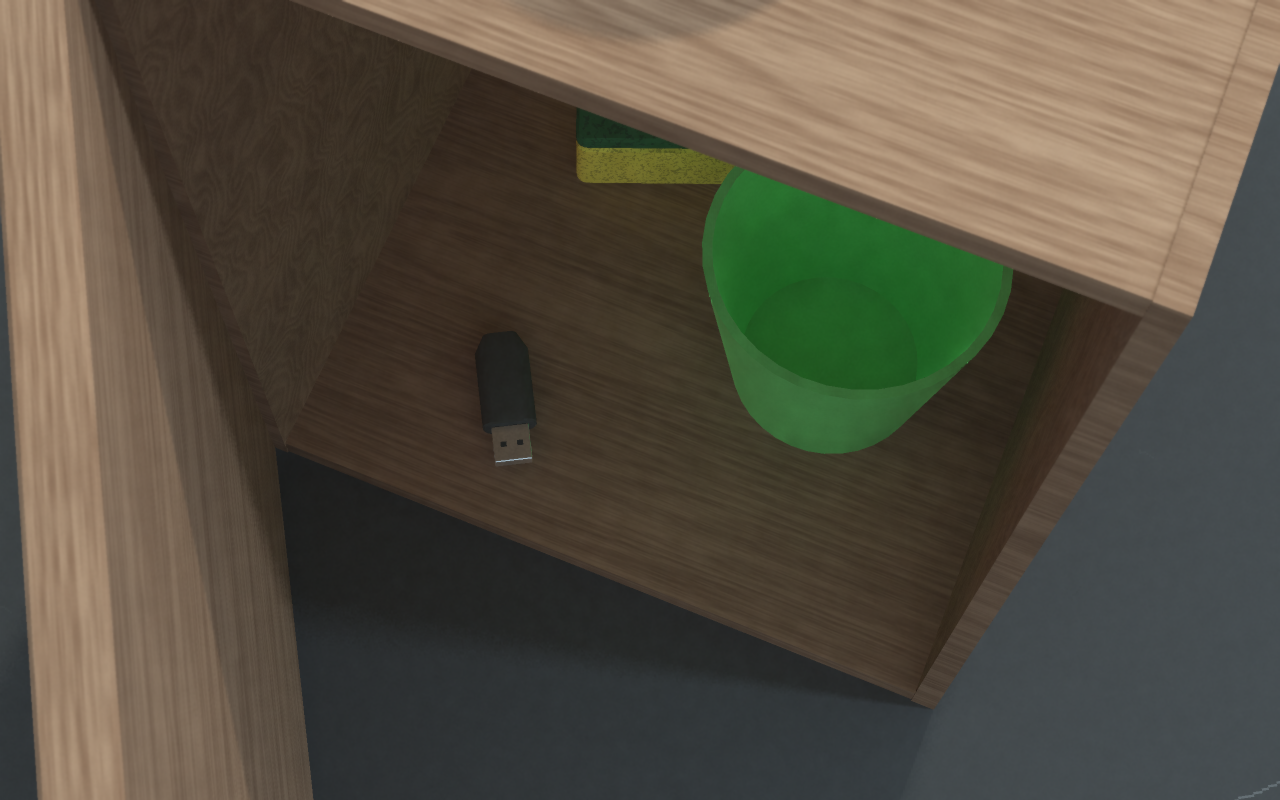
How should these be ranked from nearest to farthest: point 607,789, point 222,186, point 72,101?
point 72,101 → point 222,186 → point 607,789

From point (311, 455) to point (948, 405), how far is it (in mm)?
207

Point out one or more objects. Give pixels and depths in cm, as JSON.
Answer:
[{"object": "plug", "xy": [506, 396], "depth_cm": 68.9}]

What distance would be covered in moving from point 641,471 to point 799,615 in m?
0.069

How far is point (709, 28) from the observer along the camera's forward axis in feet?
1.323

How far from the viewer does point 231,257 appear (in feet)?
1.884

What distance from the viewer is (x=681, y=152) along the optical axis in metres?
0.706

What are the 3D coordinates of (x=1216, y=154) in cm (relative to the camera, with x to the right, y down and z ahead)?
(10.6, -4.5, 39.5)

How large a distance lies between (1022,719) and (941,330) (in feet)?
0.408

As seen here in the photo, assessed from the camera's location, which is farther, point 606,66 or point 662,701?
point 662,701

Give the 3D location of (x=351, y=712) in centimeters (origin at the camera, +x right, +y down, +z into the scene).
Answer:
(-9.0, 9.7, 66.9)

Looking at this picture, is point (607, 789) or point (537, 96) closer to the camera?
point (607, 789)

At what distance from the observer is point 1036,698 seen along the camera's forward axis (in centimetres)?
67.5

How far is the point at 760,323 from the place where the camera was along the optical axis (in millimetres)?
707

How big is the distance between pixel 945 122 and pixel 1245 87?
57mm

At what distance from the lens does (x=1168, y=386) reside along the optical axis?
0.714 meters

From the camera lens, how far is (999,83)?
15.76 inches

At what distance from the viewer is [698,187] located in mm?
729
